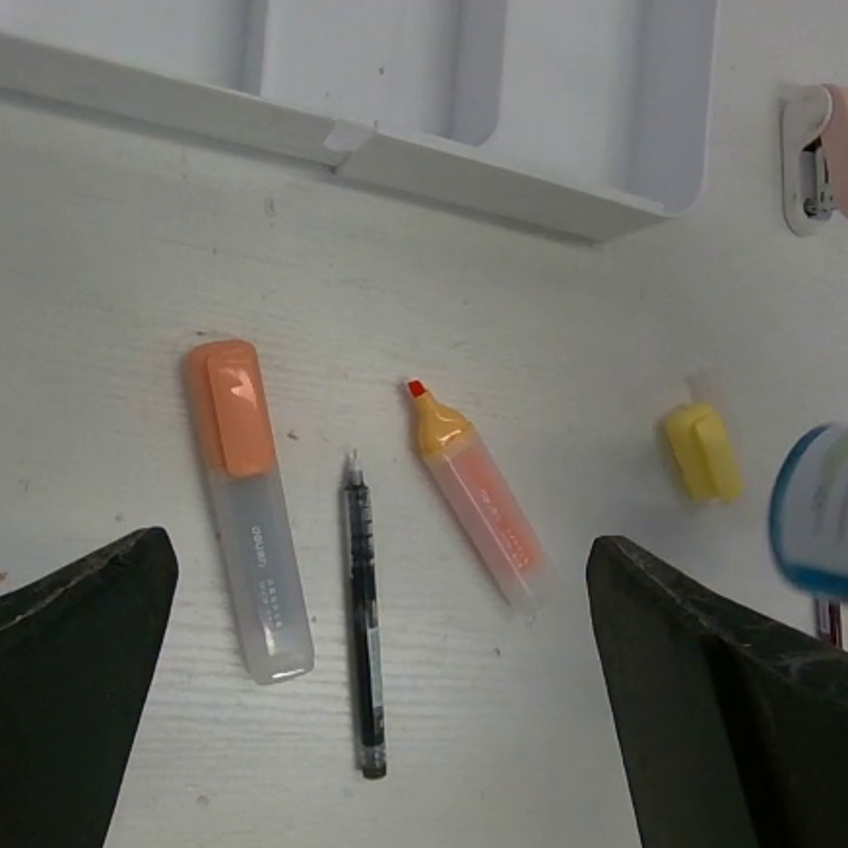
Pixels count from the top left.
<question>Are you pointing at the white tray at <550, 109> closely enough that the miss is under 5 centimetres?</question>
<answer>Nope.</answer>
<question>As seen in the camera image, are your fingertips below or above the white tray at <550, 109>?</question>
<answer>In the camera image, the fingertips are below the white tray at <550, 109>.</answer>
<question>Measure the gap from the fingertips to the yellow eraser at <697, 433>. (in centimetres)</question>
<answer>My estimate: 22.4 centimetres.</answer>
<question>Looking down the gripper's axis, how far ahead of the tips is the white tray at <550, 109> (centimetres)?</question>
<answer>Roughly 22.5 centimetres ahead of the tips.</answer>
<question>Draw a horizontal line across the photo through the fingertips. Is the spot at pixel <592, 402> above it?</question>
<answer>Yep.</answer>
